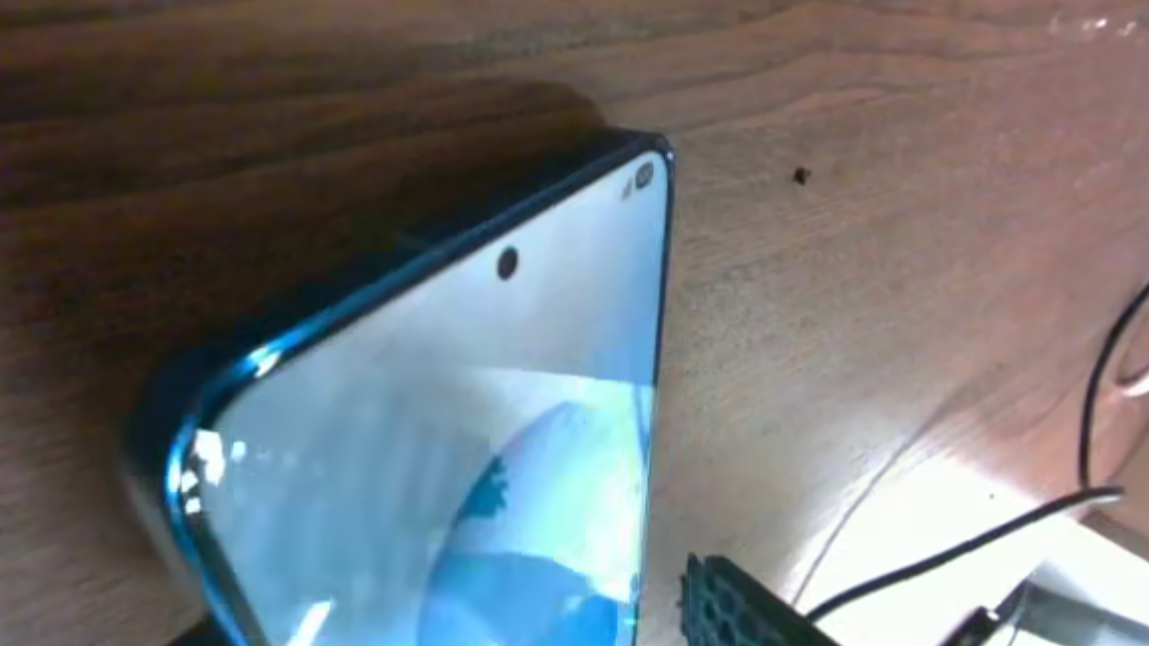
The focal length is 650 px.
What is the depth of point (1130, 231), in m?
0.278
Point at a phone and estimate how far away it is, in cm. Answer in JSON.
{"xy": [390, 449], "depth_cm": 7.0}
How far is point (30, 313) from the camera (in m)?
0.063
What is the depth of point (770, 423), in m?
0.163
